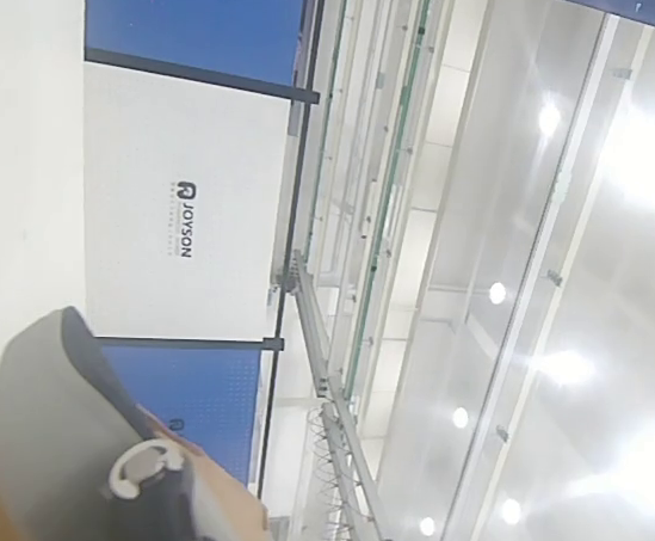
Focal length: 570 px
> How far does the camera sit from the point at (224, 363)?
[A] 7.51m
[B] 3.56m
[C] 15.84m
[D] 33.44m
B
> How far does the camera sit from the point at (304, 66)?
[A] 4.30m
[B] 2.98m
B
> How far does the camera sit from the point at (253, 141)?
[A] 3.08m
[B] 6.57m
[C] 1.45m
A
